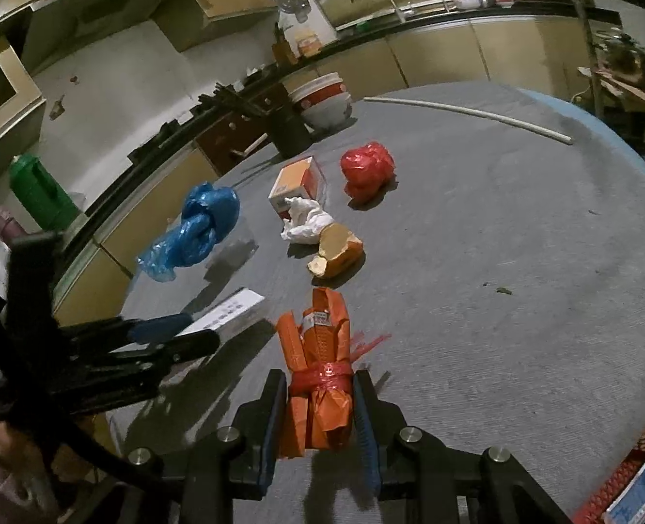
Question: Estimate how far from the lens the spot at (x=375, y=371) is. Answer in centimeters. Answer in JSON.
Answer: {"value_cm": 17.6}

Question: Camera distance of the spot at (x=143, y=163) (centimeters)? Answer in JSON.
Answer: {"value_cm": 68.2}

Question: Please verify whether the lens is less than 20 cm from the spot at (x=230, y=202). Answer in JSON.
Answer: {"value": false}

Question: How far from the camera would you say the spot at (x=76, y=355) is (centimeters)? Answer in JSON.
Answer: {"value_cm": 15.3}

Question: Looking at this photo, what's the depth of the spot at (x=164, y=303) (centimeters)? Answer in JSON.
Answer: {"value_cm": 38.9}

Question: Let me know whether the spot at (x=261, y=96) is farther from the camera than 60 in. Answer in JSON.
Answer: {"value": false}

